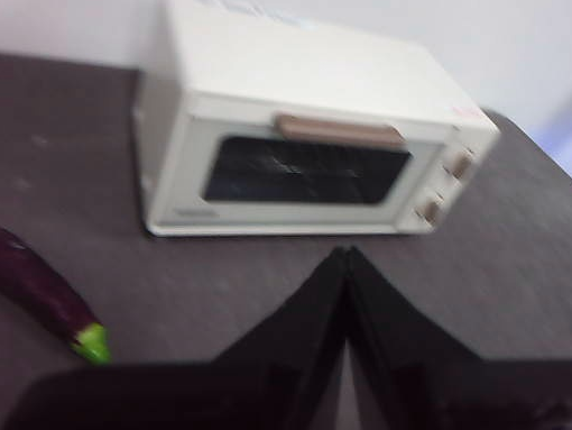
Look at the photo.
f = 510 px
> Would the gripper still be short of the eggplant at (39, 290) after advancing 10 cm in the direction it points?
Yes
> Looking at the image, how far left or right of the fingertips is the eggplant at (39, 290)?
Left 24.3 cm
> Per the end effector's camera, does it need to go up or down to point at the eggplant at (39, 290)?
Down
